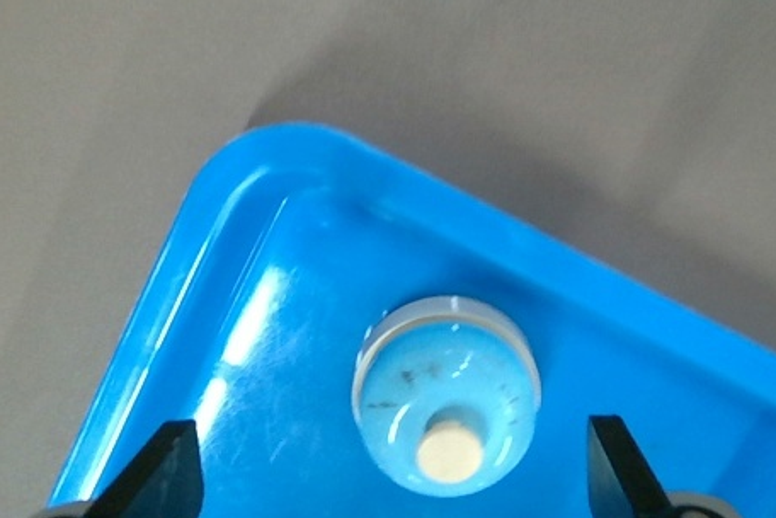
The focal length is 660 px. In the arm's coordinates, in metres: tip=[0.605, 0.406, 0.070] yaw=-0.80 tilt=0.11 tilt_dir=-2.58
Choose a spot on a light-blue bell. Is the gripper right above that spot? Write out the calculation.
Light-blue bell: pixel (446, 391)
Spot straight below the gripper: (403, 350)
Offset right in the picture ≈ 0.013 m
Offset up in the picture ≈ -0.010 m
Picture right, in the arm's axes = (cos(yaw), sin(yaw)) = (cos(-0.80), sin(-0.80)) = (0.697, -0.717)
Picture up, in the arm's axes = (-sin(yaw), cos(yaw)) = (0.717, 0.697)
Move = offset right * picture right + offset up * picture up = 0.013 * (0.697, -0.717) + (-0.010) * (0.717, 0.697) = (0.002, -0.016) m
New position = tip + move = (0.605, 0.406) + (0.002, -0.016) = (0.607, 0.390) m
Distance to move = sqrt(0.002^2 + (-0.016)^2) = 0.016 m
Lined up (within 0.02 m)? 0.016 < 0.02, so yes
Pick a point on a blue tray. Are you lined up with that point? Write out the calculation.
Blue tray: pixel (160, 309)
Spot straight below the gripper: (403, 350)
Offset right in the picture ≈ -0.071 m
Offset up in the picture ≈ 0.019 m
Picture right, in the arm's axes = (cos(yaw), sin(yaw)) = (cos(-0.80), sin(-0.80)) = (0.697, -0.717)
Picture up, in the arm's axes = (-sin(yaw), cos(yaw)) = (0.717, 0.697)
Move = offset right * picture right + offset up * picture up = -0.071 * (0.697, -0.717) + 0.019 * (0.717, 0.697) = (-0.036, 0.064) m
New position = tip + move = (0.605, 0.406) + (-0.036, 0.064) = (0.569, 0.470) m
Distance to move = sqrt((-0.036)^2 + 0.064^2) = 0.073 m
Lined up (within 0.02 m)? 0.073 >= 0.02, so no
